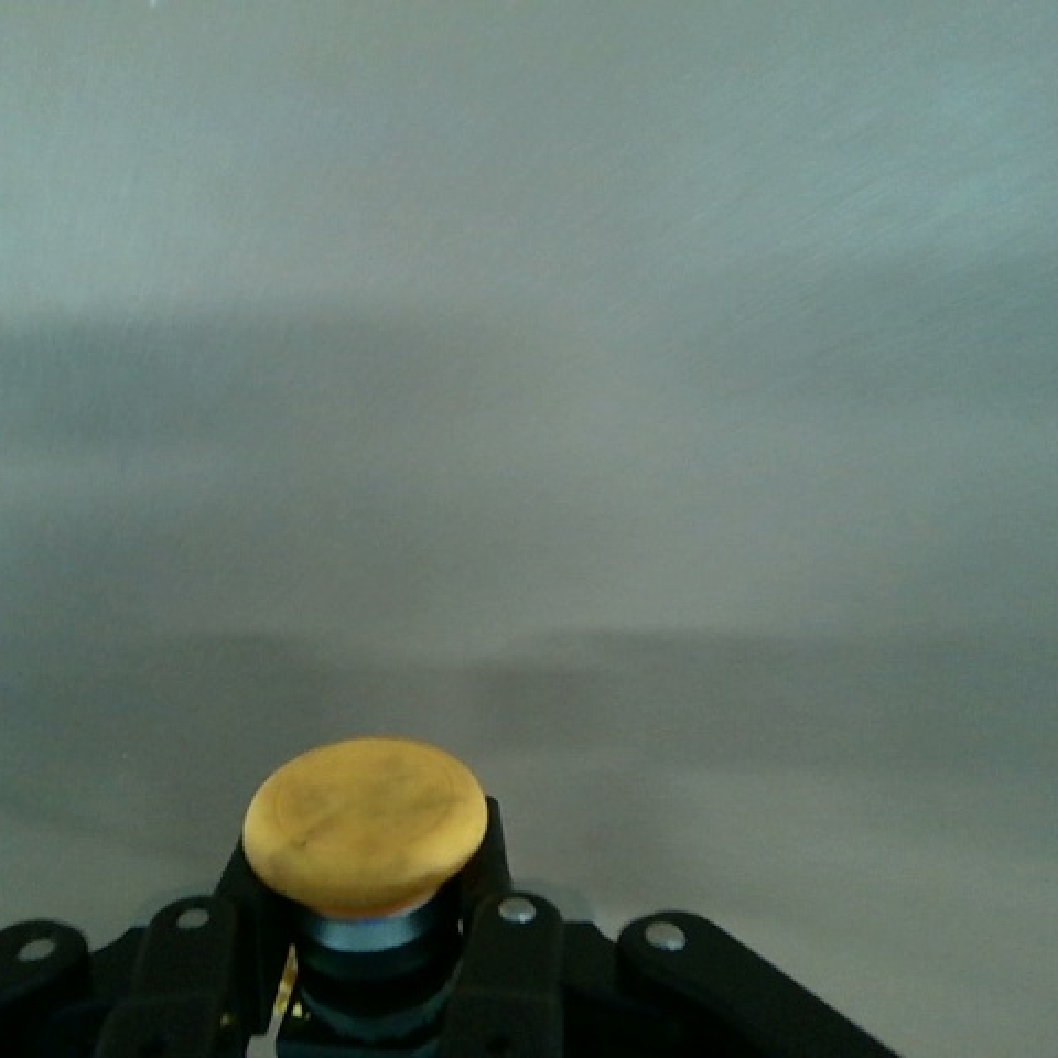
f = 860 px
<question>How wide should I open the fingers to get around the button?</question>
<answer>Probably around 3.8 centimetres.</answer>
